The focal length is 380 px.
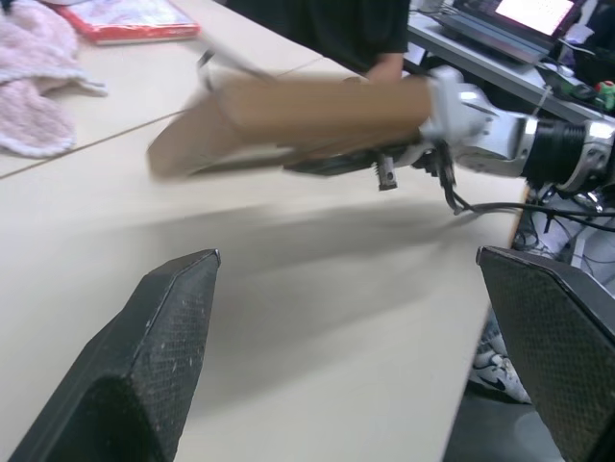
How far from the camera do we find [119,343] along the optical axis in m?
0.060

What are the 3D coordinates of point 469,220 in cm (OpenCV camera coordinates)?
(18.1, -1.3, 42.0)

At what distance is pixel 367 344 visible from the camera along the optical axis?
279 millimetres

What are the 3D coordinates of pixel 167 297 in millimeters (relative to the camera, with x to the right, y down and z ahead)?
(-25, 12, 69)

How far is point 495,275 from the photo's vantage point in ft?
0.307

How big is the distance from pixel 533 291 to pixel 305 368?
195mm

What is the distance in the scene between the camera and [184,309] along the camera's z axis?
75 mm

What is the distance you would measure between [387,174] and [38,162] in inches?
11.26

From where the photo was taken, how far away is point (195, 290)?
0.082m

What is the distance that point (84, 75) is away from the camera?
0.399 meters

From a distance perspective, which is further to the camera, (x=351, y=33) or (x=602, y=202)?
(x=351, y=33)

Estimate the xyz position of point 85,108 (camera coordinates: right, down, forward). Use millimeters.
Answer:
(-220, -124, 375)

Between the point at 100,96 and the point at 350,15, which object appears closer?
the point at 100,96

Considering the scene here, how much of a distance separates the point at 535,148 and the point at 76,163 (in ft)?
1.305

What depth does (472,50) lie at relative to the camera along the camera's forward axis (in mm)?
1038

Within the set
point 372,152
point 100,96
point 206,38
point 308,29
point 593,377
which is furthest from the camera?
point 308,29

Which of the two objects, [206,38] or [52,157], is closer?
[52,157]

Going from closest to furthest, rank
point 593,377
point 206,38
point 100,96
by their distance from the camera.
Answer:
point 593,377 → point 100,96 → point 206,38

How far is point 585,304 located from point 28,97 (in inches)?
17.05

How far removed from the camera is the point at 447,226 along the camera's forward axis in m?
0.405

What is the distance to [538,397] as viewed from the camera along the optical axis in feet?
0.248

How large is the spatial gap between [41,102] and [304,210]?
0.859ft

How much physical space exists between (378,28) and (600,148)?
711 mm
